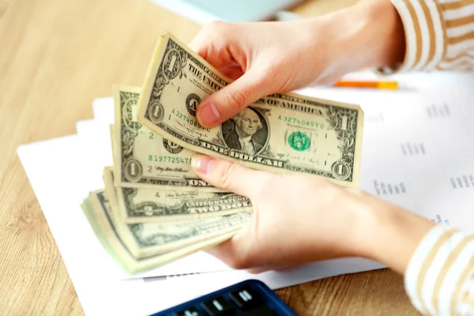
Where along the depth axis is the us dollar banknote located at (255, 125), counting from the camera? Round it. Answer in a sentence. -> The camera's distance to the us dollar banknote located at (255, 125) comes out to 51 cm.
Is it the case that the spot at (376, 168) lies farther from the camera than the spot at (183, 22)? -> no
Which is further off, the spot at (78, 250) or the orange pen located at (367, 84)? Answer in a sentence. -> Of the spot at (78, 250) and the orange pen located at (367, 84), the one sitting further away is the orange pen located at (367, 84).
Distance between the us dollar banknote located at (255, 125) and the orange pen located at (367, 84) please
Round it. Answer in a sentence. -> As the crow flies, the us dollar banknote located at (255, 125) to the orange pen located at (367, 84) is 12 cm.
